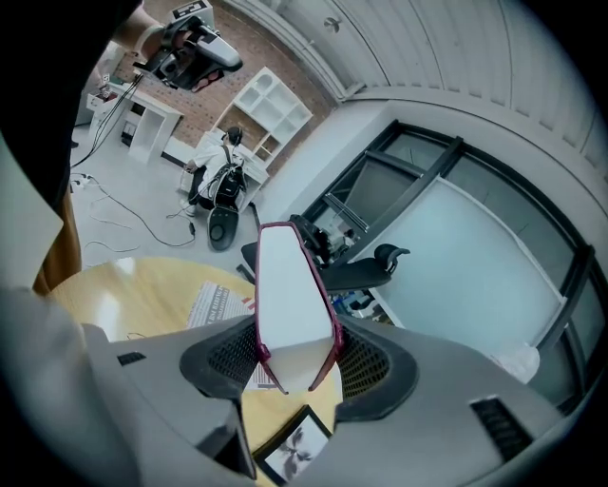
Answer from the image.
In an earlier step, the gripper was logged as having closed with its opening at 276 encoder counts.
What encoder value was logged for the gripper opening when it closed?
The gripper opening was logged at 276 encoder counts.
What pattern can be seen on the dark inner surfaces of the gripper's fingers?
The dark inner surfaces of the fingers have a mesh-like grid pattern.
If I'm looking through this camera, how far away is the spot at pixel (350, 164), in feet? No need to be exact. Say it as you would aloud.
Six feet.
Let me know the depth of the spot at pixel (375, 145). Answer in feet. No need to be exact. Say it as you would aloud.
Five feet.
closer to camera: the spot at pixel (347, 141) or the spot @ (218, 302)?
The spot @ (218, 302).
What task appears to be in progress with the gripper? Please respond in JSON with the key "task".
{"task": "holding a white object with dark red edges above a table"}
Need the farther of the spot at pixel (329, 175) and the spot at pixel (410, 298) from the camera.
The spot at pixel (329, 175).
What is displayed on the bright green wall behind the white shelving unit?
The wall is reddish-brown brick, not green.
